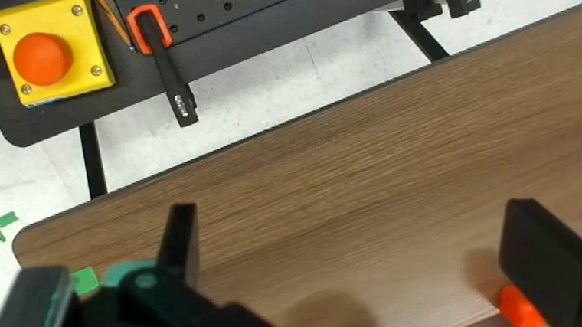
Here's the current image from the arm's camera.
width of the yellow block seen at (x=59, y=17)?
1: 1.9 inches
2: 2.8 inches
2
